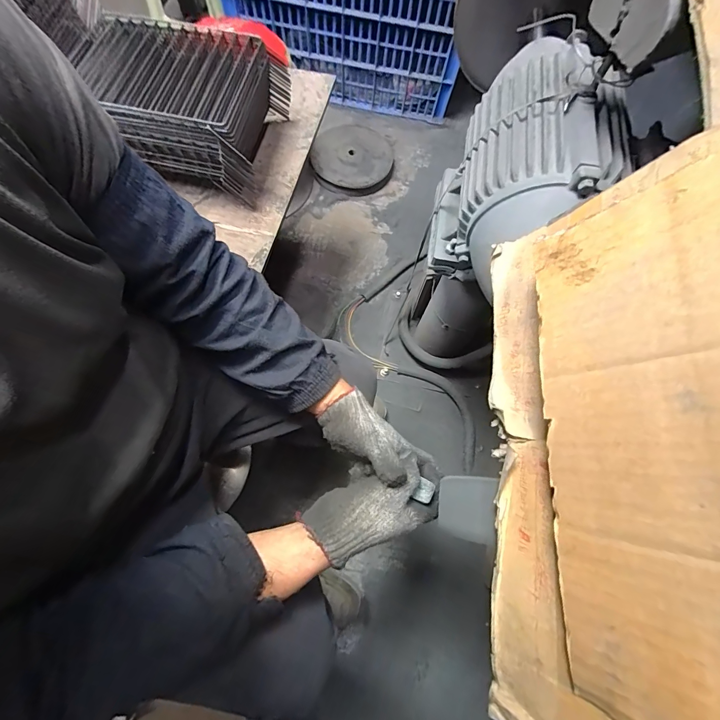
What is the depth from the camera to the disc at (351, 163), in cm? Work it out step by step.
Edges: (310, 158), (394, 158)
True size across the view ≈ 29.7 cm
Size in pixels = 394 - 310 = 84 px
Focal length ≈ 360 px
Depth = focal length · true size / size in pixels = 360 · 29.7 / 84 = 127.3 cm
